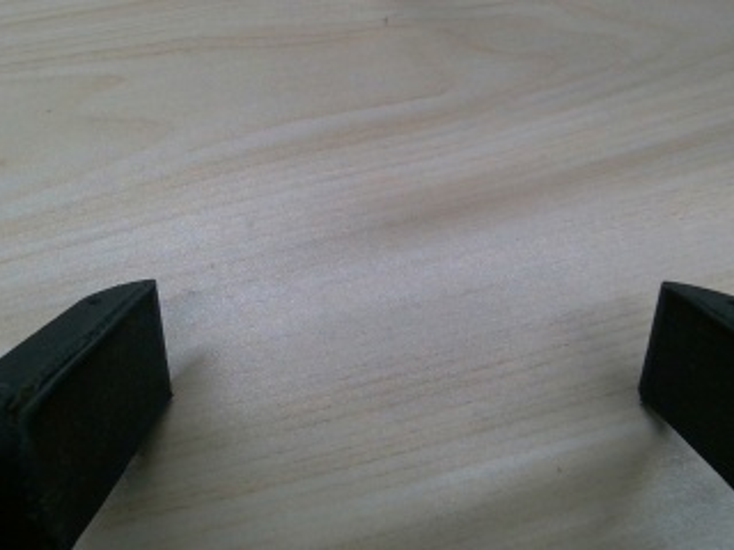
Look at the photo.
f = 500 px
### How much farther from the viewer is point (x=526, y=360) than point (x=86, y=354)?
Just about 4cm.

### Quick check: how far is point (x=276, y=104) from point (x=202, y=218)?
About 4cm, straight-line.

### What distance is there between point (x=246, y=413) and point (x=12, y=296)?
I get 6cm.

